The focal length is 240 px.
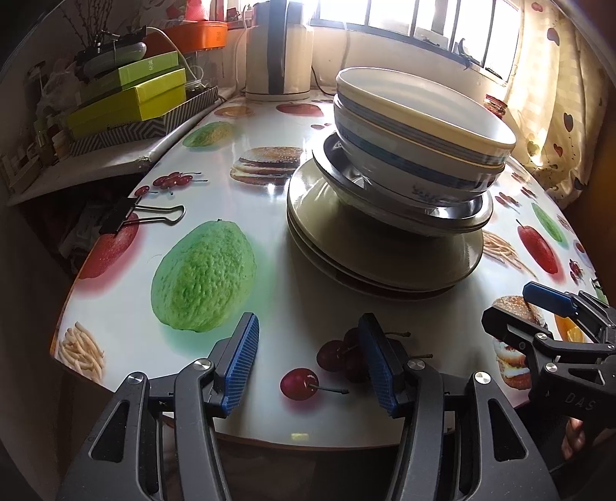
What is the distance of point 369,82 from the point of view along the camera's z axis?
119 mm

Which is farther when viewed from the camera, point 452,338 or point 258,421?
point 452,338

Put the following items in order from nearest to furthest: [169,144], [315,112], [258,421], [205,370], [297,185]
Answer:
[205,370], [258,421], [297,185], [169,144], [315,112]

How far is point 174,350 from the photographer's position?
0.111 metres

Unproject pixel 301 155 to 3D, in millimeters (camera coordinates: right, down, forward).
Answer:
(-5, -114, 244)

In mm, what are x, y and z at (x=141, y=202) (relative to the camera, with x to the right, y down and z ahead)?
(-163, -56, 189)

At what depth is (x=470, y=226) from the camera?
0.100 m

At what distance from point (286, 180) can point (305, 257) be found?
92 millimetres

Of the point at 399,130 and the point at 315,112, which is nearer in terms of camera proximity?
the point at 399,130

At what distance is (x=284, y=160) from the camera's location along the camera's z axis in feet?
0.774

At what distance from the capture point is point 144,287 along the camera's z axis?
13.3 centimetres

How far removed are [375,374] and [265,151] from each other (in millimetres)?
246

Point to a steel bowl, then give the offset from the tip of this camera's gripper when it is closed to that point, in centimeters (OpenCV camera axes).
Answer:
(454, 222), offset (7.4, -5.3, -3.1)

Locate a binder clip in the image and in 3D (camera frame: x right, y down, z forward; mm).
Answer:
(143, 214), at (-151, -41, 178)

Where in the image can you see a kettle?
[279, 52]

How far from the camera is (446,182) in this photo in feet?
0.286

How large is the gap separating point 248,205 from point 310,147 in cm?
12.6

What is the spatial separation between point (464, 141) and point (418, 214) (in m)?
0.041

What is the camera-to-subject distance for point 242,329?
0.337ft

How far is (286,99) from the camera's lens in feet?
1.307
